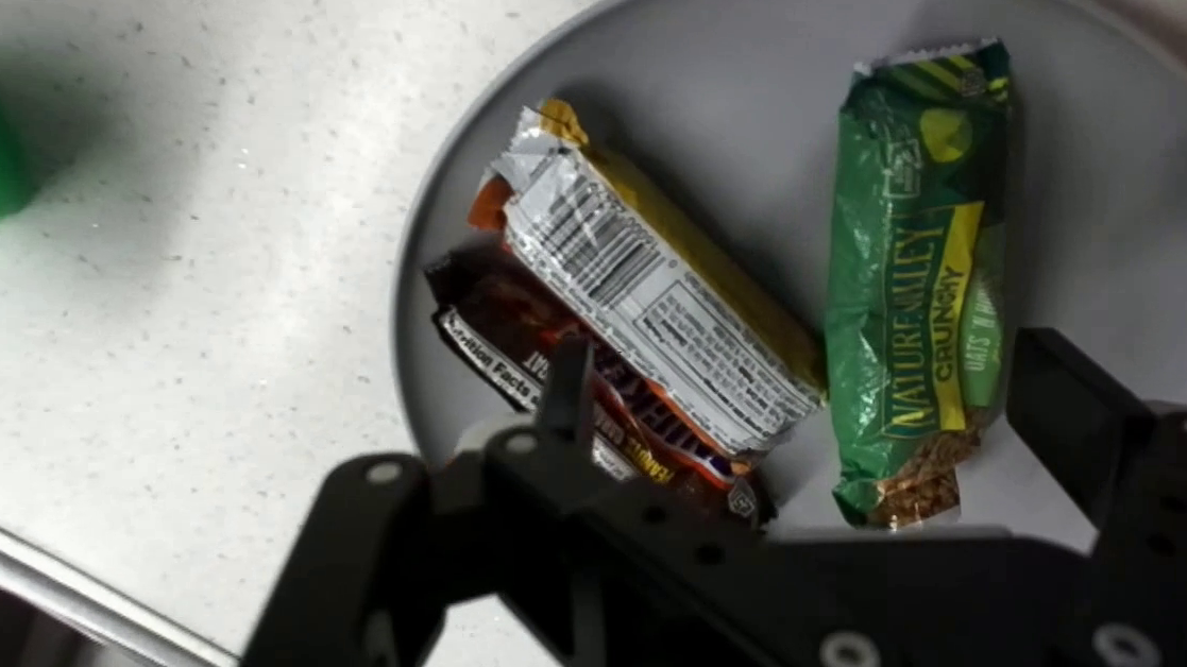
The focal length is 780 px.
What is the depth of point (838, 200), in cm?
18.6
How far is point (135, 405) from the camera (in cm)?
30.0
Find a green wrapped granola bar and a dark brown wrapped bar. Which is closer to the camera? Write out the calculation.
Green wrapped granola bar: pixel (911, 275), depth ~ 18.3 cm
Dark brown wrapped bar: pixel (502, 302), depth ~ 22.2 cm
Comparison: 18.3 < 22.2
Answer: green wrapped granola bar
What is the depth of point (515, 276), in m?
0.229
